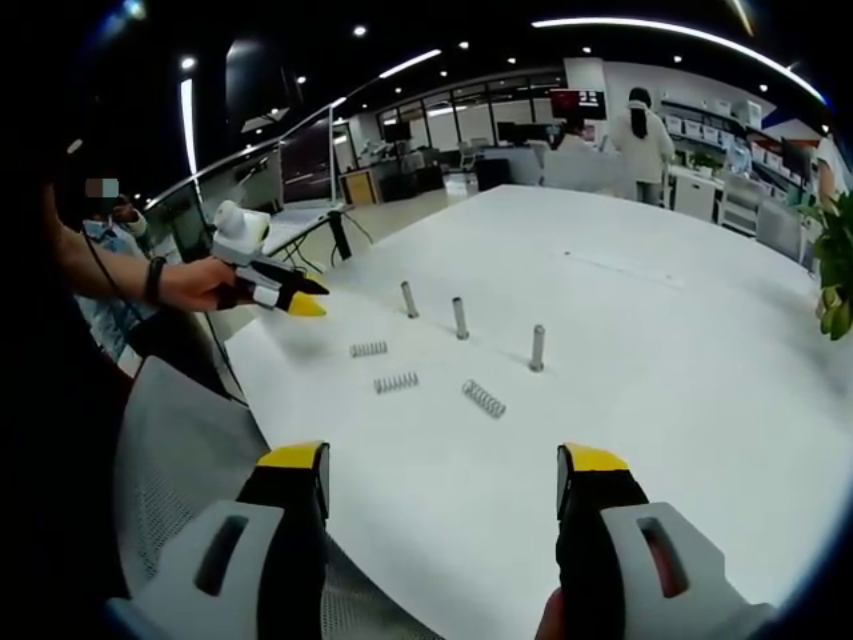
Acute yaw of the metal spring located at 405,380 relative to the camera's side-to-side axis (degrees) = 8
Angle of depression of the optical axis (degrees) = 35
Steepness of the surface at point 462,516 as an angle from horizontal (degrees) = 0
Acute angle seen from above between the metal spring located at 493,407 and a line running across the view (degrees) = 55
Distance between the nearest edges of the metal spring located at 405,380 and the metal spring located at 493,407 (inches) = 2.3
